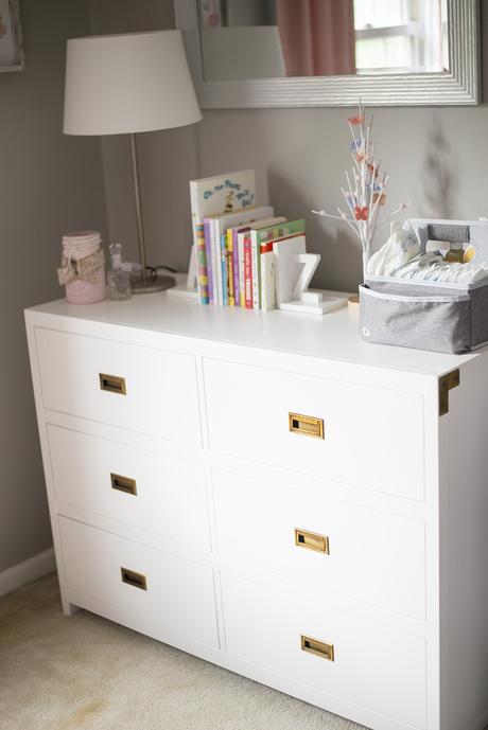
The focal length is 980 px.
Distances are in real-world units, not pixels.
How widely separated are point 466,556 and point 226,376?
0.62m

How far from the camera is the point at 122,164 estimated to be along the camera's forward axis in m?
2.88

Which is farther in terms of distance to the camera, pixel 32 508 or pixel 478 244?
pixel 32 508

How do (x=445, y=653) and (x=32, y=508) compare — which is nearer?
(x=445, y=653)

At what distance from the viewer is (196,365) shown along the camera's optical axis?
7.10ft

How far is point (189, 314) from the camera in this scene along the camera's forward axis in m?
2.34

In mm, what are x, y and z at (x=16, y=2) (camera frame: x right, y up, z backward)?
(-595, 948, -2561)

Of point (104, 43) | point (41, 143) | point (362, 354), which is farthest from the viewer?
point (41, 143)

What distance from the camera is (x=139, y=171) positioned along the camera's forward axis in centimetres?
286

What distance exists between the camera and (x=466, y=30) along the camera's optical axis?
6.70 ft

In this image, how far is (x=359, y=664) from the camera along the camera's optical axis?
2.08 metres

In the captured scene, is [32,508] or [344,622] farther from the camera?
[32,508]

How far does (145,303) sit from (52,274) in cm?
51

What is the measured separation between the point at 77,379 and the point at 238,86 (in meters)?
0.85

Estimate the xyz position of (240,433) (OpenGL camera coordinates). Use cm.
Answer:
(-1, -15, -213)

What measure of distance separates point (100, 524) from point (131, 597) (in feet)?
0.66

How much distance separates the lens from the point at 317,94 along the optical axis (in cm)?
234

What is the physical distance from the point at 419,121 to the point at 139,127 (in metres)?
0.66

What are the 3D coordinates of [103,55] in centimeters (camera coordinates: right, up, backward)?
(-33, 73, -229)

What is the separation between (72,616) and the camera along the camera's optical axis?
107 inches

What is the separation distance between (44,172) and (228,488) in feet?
3.71

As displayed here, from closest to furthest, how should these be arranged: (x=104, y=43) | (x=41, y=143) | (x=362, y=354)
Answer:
(x=362, y=354) → (x=104, y=43) → (x=41, y=143)

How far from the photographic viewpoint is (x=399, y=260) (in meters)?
2.01
